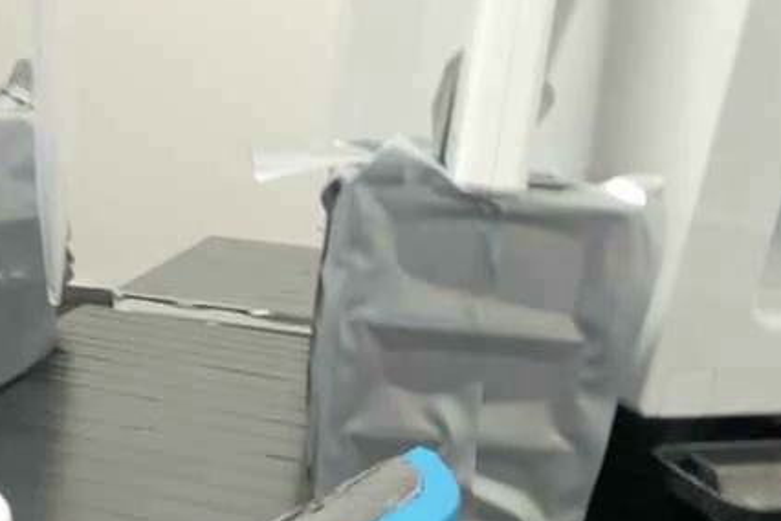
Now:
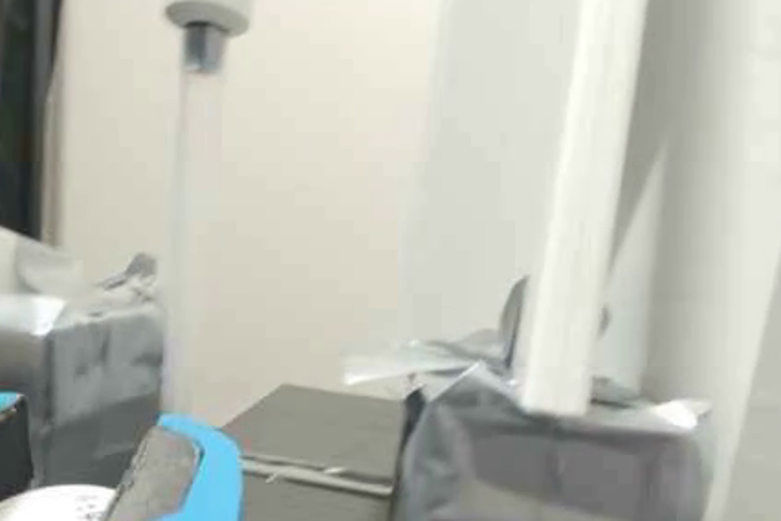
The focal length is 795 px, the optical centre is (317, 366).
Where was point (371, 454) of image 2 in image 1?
[301, 298]
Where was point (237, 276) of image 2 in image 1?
[160, 127]
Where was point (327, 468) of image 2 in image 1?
[253, 311]
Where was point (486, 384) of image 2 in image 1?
[413, 157]
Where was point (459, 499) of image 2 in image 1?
[382, 296]
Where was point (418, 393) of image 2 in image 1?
[337, 182]
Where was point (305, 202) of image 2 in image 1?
[230, 41]
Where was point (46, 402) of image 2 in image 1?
out of view
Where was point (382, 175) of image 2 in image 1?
[313, 8]
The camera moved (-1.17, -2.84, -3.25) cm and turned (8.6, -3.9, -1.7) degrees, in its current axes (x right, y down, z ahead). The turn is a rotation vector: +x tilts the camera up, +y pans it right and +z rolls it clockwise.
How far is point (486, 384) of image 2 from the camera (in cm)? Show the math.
Same point in image 1: (413, 157)
Lens distortion: small
Without the rotation = (413, 157) rotated by (-8.6, 3.9, 1.7) degrees = (469, 283)
Disparity in y = 283 - 384 = -101 px
Pixels from centre = 283 - 366 = -83 px
Depth = (focal length * move down - pixels from centre * move ahead) / disparity = (795 * (-2.84) - (-83) * (-3.25)) / (-101) = (-2257.8 - 269.75) / (-101) = -2527.55 / (-101) = 25.0 cm
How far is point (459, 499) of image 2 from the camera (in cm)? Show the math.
Same point in image 1: (382, 296)
Lens distortion: small
Without the rotation = (382, 296) rotated by (-8.6, 3.9, 1.7) degrees = (437, 418)
Disparity in y = 418 - 499 = -81 px
Pixels from centre = 418 - 366 = 52 px
Depth = (focal length * move down - pixels from centre * move ahead) / disparity = (795 * (-2.84) - 52 * (-3.25)) / (-81) = (-2257.8 - (-169)) / (-81) = -2088.8 / (-81) = 25.8 cm
